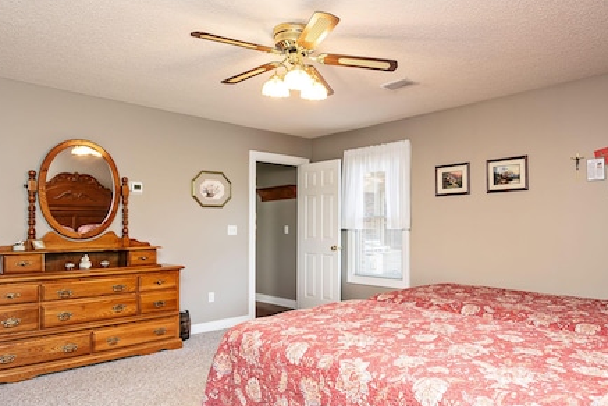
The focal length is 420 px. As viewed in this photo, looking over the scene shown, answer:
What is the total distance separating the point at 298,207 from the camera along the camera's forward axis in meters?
6.01

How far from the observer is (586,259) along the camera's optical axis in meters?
3.24

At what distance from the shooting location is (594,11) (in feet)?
7.57

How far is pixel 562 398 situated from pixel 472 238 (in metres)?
3.15

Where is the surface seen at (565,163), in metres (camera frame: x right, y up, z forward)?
(2.27, 0.35, 3.42)

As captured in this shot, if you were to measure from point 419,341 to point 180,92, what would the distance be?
3.35 meters

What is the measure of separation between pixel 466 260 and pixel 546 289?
0.82 meters

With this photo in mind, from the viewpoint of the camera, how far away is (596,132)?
3.24 metres

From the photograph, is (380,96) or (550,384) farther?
(380,96)

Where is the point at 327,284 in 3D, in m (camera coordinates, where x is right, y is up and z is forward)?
(0.33, -1.07, 5.47)

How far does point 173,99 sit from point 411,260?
9.89ft

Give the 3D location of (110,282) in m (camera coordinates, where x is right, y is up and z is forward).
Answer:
(-1.72, -0.73, 4.04)

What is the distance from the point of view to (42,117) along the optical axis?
419 centimetres

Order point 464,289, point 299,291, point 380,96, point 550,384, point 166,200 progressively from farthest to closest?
point 299,291 → point 166,200 → point 380,96 → point 464,289 → point 550,384

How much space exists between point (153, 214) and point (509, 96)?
3825 millimetres

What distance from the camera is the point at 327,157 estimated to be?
5813 millimetres

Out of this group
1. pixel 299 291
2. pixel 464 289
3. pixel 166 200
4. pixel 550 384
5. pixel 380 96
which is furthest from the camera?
pixel 299 291

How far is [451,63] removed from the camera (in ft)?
10.4

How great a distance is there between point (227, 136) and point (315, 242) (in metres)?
1.76

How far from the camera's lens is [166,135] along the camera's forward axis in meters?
4.87

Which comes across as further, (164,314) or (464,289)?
(164,314)

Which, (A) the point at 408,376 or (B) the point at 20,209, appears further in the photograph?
(B) the point at 20,209

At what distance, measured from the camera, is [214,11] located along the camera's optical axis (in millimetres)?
2592
